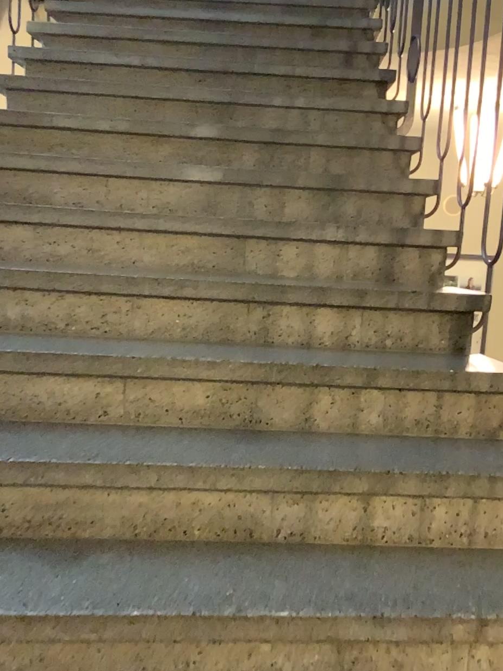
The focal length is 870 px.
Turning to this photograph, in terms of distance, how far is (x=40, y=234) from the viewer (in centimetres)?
256

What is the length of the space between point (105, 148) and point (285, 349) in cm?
114

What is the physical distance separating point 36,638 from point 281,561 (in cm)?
48

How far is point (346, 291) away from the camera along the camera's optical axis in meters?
2.32

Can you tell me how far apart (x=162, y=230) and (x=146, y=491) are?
3.59 feet

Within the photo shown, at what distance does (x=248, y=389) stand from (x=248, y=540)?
40 cm

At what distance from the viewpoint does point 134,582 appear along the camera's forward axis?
150 cm

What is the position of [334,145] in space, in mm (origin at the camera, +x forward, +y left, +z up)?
(3167, -301, 692)

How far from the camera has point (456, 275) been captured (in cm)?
252

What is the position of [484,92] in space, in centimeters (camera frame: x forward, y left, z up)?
(256, -69, 72)

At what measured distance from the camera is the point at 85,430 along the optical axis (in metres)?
1.93

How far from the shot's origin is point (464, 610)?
1.45 m

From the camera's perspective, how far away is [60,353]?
6.49ft

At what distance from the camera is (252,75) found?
3.66m

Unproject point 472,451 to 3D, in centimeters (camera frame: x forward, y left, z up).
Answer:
(193, -50, -26)

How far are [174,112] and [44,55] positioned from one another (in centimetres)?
82

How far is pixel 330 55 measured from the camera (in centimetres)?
391
